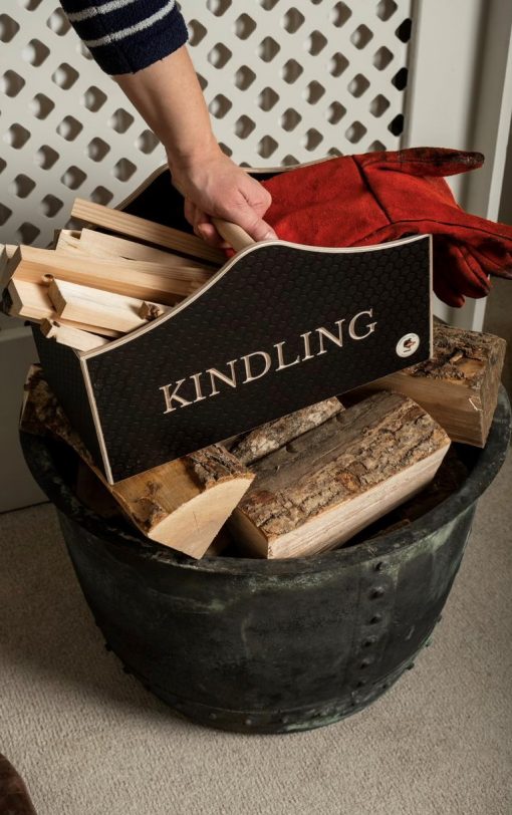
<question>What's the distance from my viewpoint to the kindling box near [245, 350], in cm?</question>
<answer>Roughly 119.4 cm from the viewpoint.</answer>
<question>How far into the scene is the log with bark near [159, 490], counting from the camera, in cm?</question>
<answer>Maybe 121.3 cm.</answer>
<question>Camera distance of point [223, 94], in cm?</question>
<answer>163.4 cm, roughly.</answer>
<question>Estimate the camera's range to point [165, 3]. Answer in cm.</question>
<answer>Approximately 111.2 cm.</answer>
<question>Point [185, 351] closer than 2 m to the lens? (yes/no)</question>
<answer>yes</answer>
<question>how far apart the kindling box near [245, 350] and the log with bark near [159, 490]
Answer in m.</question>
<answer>The distance is about 0.153 m.</answer>
